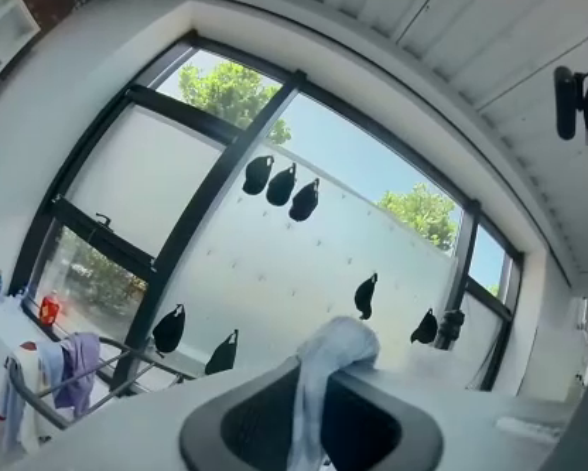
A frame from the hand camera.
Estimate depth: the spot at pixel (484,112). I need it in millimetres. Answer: 1082
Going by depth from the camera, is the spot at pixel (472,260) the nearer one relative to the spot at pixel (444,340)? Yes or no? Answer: no
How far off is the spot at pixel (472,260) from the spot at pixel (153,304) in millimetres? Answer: 2226
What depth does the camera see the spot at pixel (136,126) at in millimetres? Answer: 1061
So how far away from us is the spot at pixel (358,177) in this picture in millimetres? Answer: 1319
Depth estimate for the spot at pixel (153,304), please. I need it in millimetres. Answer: 865
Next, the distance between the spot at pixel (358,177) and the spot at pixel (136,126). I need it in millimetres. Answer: 1402
